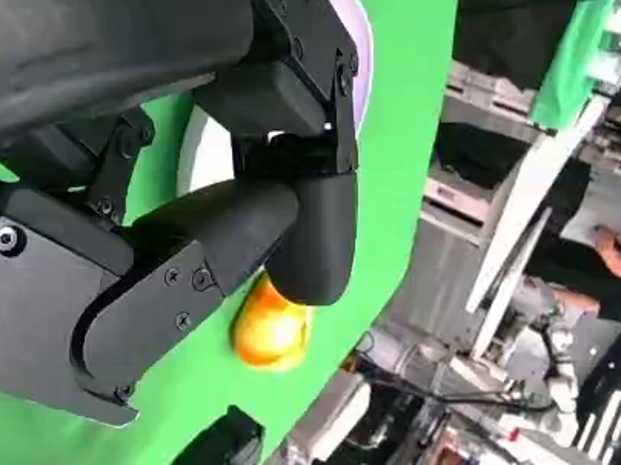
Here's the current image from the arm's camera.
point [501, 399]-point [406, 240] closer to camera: point [406, 240]
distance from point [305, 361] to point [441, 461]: 3.5 m
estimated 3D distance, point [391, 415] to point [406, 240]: 3.1 m
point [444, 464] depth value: 3.9 m
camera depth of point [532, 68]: 1.1 m
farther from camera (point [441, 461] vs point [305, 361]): point [441, 461]
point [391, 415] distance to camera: 3.7 m
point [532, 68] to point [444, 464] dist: 3.3 m
